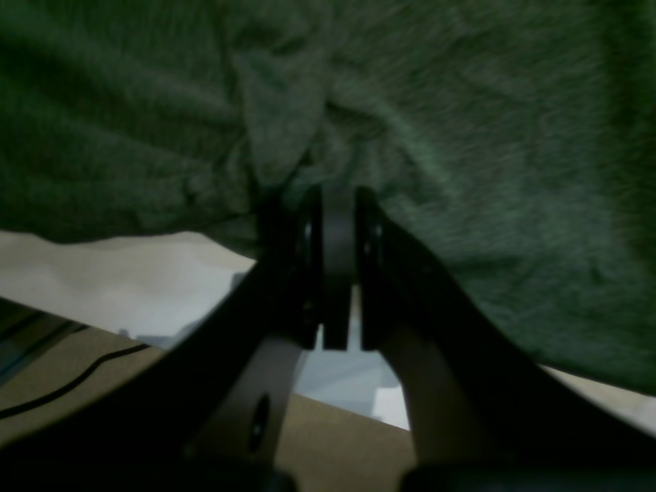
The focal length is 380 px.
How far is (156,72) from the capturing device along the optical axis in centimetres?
13.9

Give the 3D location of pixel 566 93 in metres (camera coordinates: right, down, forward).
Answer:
(0.090, -0.058, 0.137)

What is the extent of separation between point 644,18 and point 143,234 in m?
0.205

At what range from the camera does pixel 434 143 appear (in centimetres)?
14.3

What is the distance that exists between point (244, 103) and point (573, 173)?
13.1cm

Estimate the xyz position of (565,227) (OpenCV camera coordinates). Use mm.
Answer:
(97, -7, 148)

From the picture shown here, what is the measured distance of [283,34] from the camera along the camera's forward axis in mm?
131

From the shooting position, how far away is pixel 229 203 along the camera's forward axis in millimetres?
149

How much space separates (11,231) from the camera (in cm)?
16.3

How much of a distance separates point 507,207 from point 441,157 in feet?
0.112

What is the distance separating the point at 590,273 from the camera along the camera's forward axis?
15.2 centimetres

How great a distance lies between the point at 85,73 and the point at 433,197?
0.449 ft

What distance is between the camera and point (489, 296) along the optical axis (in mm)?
161

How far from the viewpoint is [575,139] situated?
14.2cm

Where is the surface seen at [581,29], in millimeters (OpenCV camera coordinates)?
(92, -78, 130)

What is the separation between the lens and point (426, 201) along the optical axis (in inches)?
5.84

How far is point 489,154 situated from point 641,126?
5.8 cm

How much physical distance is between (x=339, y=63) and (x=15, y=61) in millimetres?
118
